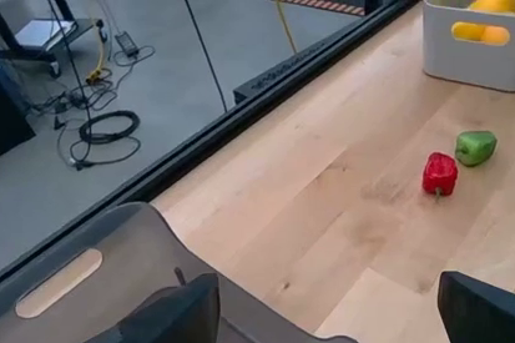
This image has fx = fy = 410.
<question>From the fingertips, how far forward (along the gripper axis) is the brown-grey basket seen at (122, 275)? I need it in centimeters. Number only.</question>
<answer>16.8</answer>
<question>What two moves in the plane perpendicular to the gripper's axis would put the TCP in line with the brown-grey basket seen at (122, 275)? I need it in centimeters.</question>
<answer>left 13.3 and down 7.8</answer>
